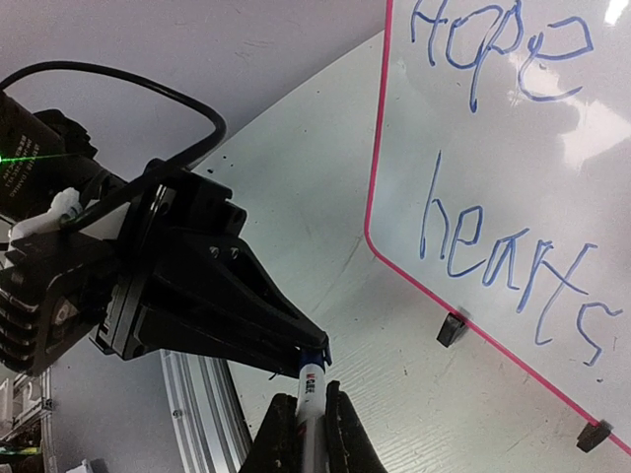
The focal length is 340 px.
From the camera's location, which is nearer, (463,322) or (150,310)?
(150,310)

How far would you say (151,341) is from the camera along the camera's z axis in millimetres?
139

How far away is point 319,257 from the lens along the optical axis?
0.393 m

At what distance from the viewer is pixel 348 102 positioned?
49.8 centimetres

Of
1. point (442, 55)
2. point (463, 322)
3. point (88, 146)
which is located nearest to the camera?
point (442, 55)

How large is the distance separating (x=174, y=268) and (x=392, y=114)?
195 mm

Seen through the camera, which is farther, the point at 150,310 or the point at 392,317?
the point at 392,317

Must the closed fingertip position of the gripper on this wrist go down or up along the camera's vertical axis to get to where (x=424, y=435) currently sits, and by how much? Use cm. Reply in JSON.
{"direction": "down", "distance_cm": 12.2}

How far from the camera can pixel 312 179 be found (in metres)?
0.459

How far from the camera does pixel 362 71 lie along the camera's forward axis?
0.522m

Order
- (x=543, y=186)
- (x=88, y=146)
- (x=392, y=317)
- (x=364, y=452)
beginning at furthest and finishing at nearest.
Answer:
(x=392, y=317), (x=88, y=146), (x=543, y=186), (x=364, y=452)

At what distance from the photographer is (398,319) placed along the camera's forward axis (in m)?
0.313

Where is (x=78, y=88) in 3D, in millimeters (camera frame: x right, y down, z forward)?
(-401, -259, 460)

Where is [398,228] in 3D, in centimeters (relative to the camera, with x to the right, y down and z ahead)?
(7.7, -0.7, 28.4)

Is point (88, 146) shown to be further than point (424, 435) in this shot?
No

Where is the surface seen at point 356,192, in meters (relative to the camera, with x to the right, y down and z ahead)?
(0.059, -0.054, 0.410)

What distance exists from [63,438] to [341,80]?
0.869 m

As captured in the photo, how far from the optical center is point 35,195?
5.39 inches

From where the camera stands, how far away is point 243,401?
354 mm

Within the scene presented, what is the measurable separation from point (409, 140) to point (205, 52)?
44.1 centimetres

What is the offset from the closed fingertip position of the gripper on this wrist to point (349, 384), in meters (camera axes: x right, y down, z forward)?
(0.038, 0.092, 0.213)

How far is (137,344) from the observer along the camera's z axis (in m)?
0.144

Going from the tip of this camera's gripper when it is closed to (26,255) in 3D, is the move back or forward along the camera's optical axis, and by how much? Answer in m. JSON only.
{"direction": "back", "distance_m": 0.027}

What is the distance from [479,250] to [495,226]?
0.97 inches

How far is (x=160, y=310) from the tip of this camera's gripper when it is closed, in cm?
8.1

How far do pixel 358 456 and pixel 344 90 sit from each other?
0.542 m

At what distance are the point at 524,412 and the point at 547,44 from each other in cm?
26.9
